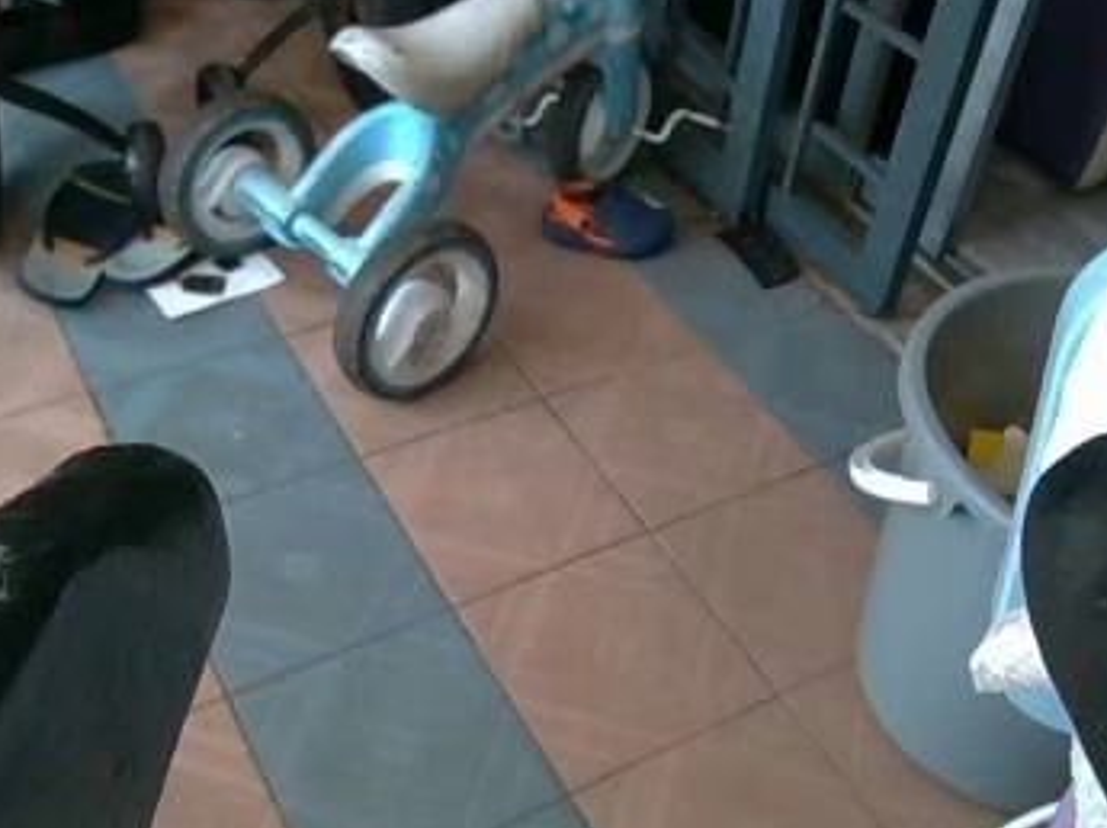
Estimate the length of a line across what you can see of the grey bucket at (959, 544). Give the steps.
Physical size: about 36.2 cm
Endpoints: (959, 290), (959, 791)
Apparent size = 791 - 290 = 501 px
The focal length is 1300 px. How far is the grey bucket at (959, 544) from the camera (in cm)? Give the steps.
Depth = focal length * physical size / apparent size = 1300 * 36.2 / 501 = 93.9 cm
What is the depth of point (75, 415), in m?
1.16
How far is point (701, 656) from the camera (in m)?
1.02
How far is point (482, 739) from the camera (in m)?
0.96
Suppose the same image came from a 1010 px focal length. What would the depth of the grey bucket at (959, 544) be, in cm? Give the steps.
Depth = focal length * physical size / apparent size = 1010 * 36.2 / 501 = 73.0 cm
